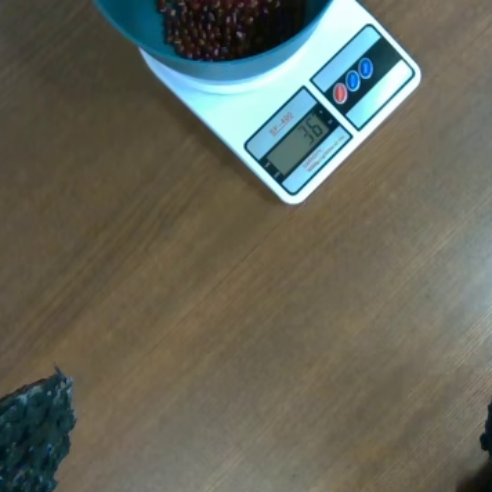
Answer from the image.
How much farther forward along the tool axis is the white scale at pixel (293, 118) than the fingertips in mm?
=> Looks like 287 mm.
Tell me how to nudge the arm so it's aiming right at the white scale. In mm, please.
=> Move 5 mm to the right and 10 mm up to align with the white scale.
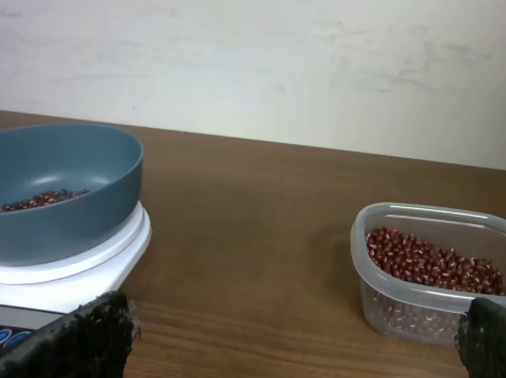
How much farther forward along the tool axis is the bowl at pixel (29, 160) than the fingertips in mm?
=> Looks like 256 mm.
